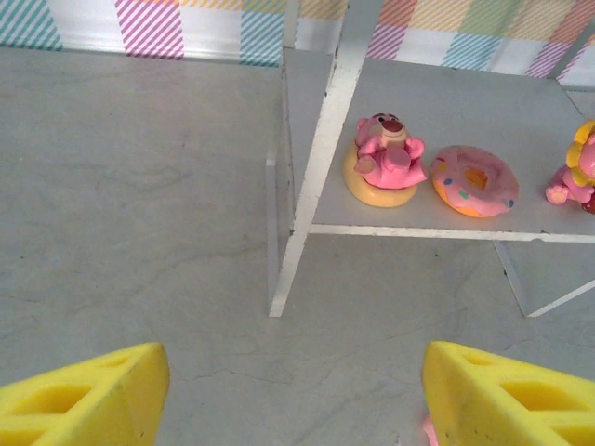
the pink toy @ <389, 164> width estimate (centimetres): 4
